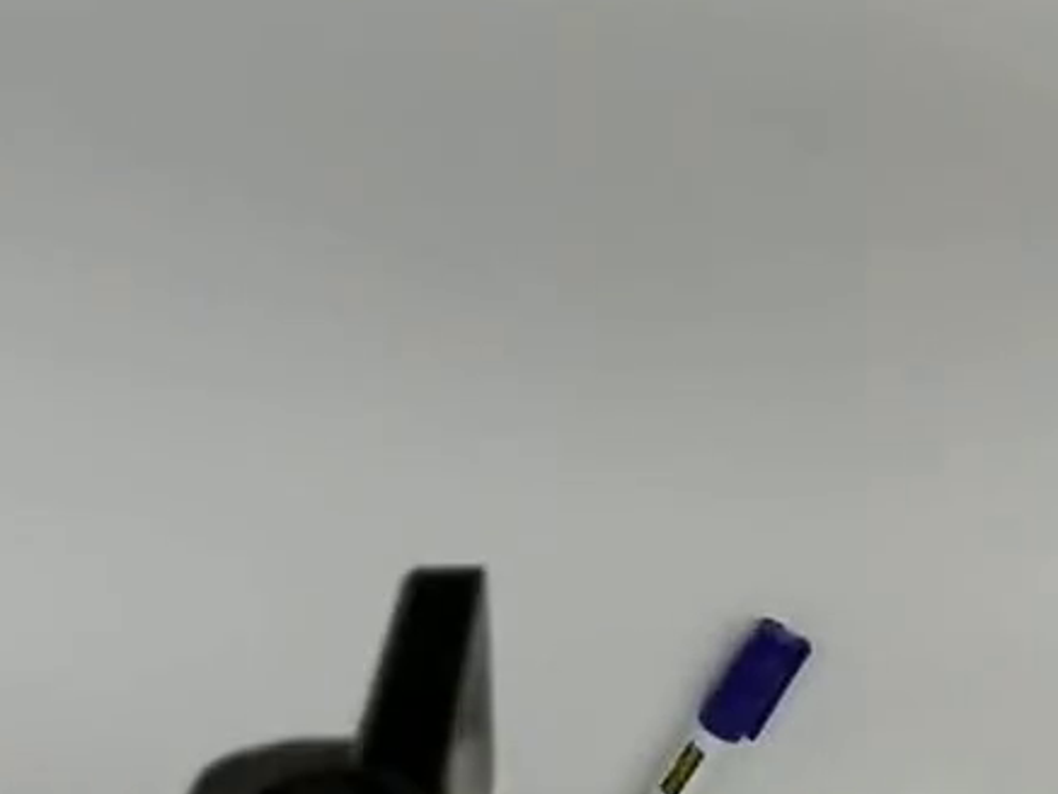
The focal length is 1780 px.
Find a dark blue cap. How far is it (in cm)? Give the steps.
Position in the image: (737, 705)
Edge pixels: (717, 738), (788, 631)
Apparent size = sqrt((788 - 717)^2 + (738 - 631)^2) = 128 px
Actual size: about 3.9 cm
Distance from the camera = focal length * actual size / apparent size = 1780 * 3.9 / 128 = 54.2 cm
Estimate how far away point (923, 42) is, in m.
0.486
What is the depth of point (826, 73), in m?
0.491
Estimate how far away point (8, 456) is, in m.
0.540
